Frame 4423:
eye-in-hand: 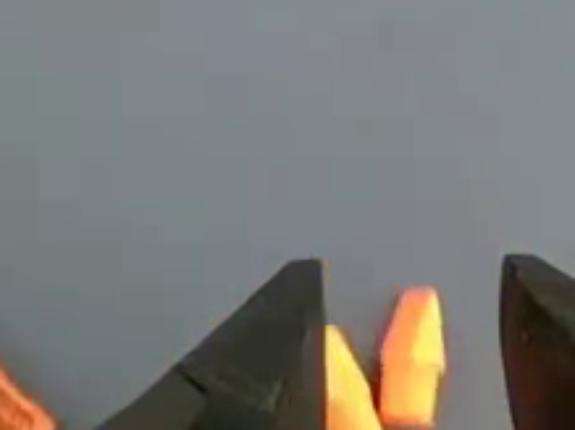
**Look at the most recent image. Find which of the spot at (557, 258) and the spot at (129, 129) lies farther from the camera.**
The spot at (557, 258).

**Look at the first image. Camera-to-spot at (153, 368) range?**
15.3 centimetres.

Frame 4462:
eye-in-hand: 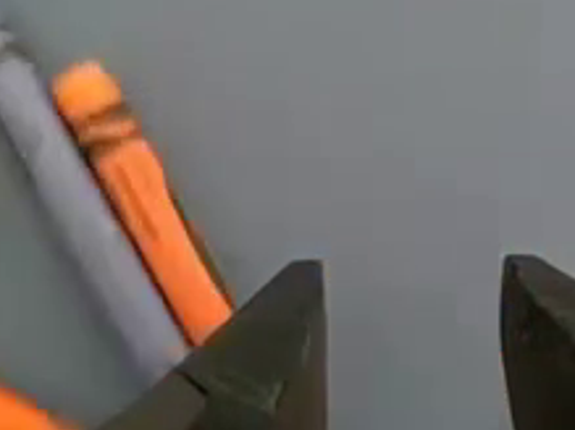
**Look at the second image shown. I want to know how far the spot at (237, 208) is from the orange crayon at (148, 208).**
1.5 centimetres.

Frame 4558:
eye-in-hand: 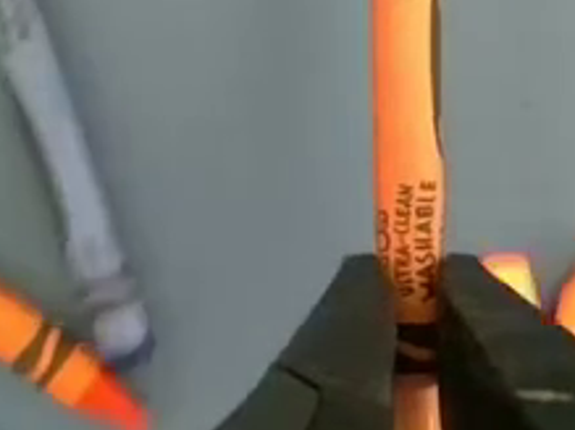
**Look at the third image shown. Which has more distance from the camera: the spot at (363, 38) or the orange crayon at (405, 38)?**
The spot at (363, 38).

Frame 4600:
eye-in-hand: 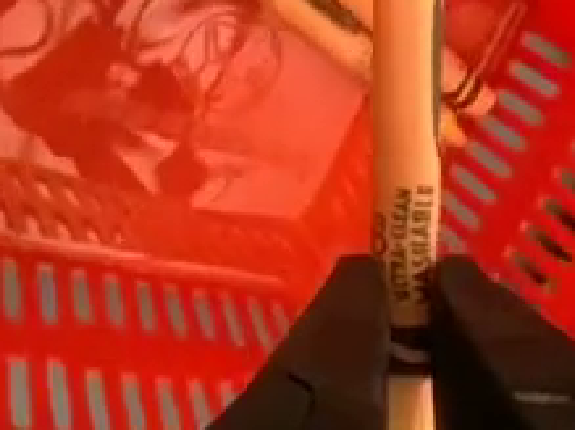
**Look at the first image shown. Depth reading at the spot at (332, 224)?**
16.6 centimetres.

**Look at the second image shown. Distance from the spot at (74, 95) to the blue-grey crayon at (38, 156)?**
1.0 centimetres.

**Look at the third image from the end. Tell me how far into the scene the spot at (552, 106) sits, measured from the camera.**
14.5 centimetres.

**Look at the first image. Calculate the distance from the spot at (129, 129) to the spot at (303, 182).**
3.4 centimetres.

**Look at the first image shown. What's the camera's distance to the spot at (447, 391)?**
16.9 centimetres.

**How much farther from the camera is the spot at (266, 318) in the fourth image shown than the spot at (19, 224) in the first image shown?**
4.9 centimetres.

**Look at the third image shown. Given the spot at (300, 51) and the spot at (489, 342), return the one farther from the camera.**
The spot at (300, 51).

